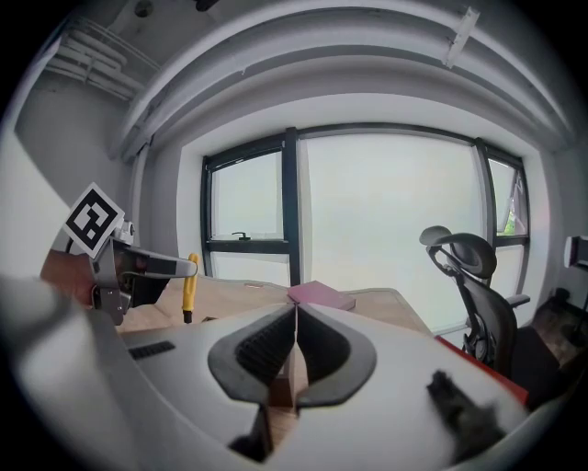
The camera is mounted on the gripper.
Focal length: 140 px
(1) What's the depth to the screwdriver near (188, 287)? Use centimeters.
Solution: 18 cm
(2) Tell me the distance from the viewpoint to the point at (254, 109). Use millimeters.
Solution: 710 mm
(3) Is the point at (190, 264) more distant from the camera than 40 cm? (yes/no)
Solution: no
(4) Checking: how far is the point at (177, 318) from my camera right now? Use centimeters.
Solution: 35 cm
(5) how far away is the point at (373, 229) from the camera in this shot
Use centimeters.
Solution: 90 cm
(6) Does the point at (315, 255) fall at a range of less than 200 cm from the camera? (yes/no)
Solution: yes
